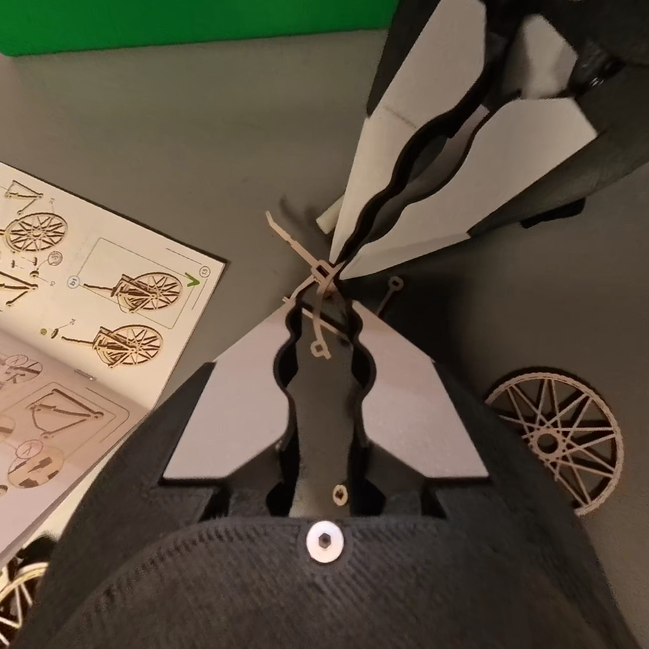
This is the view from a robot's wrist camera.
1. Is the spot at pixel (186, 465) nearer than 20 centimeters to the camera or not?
Yes.
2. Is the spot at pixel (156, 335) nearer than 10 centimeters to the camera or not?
No.
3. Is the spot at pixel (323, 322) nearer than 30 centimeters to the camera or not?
Yes.
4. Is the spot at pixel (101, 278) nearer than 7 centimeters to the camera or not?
No.
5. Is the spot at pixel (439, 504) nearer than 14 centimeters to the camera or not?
Yes.
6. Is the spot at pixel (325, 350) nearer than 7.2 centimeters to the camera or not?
No.
